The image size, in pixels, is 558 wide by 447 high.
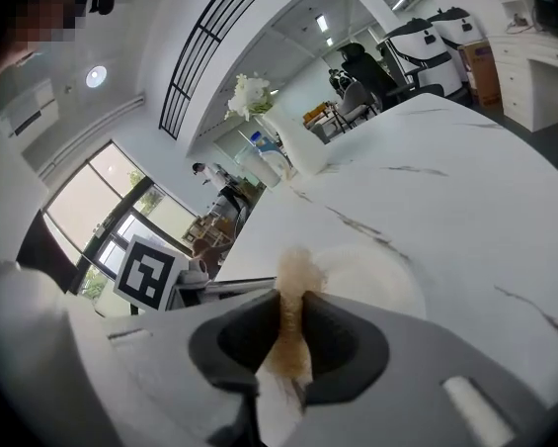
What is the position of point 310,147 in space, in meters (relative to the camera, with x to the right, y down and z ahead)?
(0.076, -0.187, 0.336)

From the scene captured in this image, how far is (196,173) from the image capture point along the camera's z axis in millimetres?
3380

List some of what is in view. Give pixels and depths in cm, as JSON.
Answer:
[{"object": "tan sponge", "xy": [292, 305], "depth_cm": 9.7}, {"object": "plate", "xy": [372, 271], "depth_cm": 13.3}]

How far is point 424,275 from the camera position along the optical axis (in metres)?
0.09

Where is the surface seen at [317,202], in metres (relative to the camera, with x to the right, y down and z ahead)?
(0.079, -0.043, 0.295)

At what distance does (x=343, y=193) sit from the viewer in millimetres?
251

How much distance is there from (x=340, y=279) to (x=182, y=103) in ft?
15.36

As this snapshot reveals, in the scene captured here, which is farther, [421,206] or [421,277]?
[421,206]

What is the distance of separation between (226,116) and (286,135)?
150mm

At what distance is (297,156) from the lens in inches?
14.09

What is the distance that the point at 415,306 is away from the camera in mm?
84

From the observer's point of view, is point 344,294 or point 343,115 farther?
point 343,115

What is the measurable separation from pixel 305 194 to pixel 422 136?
277 mm

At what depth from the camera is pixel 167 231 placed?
3.54m

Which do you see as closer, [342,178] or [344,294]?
[344,294]

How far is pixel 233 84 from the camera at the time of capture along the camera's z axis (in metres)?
2.83

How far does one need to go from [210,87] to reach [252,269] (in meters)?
3.61

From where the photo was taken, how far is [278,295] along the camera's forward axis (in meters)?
0.10
